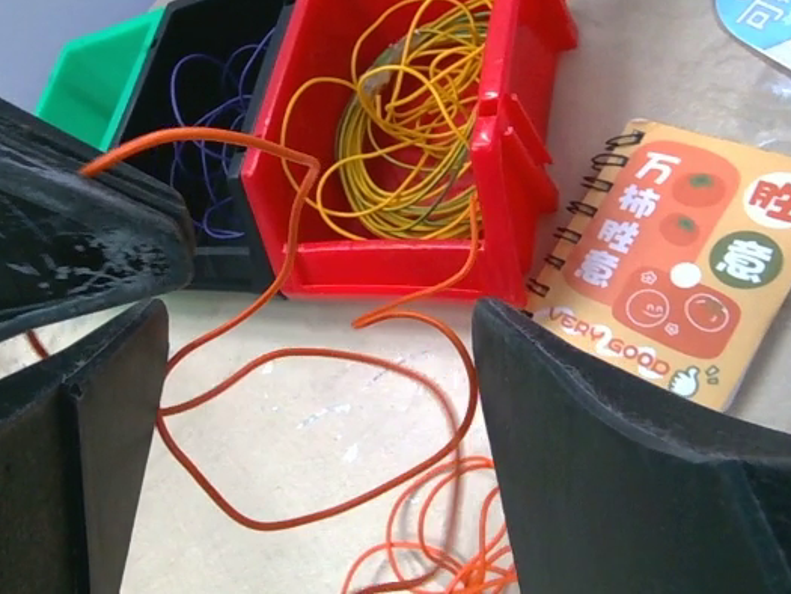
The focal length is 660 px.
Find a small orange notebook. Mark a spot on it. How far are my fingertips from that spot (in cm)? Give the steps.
Where the fingertips would meet: pixel (318, 309), depth ≈ 15.0 cm
Small orange notebook: pixel (687, 240), depth ≈ 24.1 cm
Ahead = object depth − fingertip depth = 24.1 − 15.0 = 9.1 cm
Right of the fingertips ≈ 13.6 cm
Down from the fingertips ≈ -1.6 cm
Straight-line distance = √(ahead² + right² + down²) = √(9.1² + 13.6² + (-1.6)²) = 16.4 cm
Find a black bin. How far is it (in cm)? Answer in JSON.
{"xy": [231, 17], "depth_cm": 40.3}
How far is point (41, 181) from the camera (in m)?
0.10
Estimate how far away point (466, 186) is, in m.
0.30
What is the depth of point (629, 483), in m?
0.07
